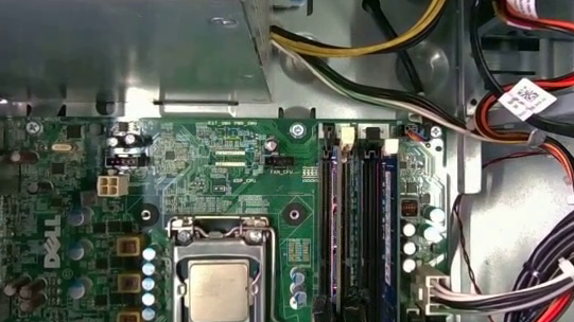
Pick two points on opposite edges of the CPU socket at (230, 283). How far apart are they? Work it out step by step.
Real span ~ 4.5 cm
Endpoints: (173, 283), (264, 283)
Apparent span = 264 - 173 = 91 px
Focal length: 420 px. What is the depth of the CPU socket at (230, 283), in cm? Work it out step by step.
Distance from the camera = focal length * real span / apparent span = 420 * 4.5 / 91 = 20.8 cm
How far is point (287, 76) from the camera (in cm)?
22.9
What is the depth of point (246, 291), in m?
0.210
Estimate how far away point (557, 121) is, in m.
0.158
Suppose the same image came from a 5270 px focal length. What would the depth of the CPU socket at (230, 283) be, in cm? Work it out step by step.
Distance from the camera = focal length * real span / apparent span = 5270 * 4.5 / 91 = 260.6 cm
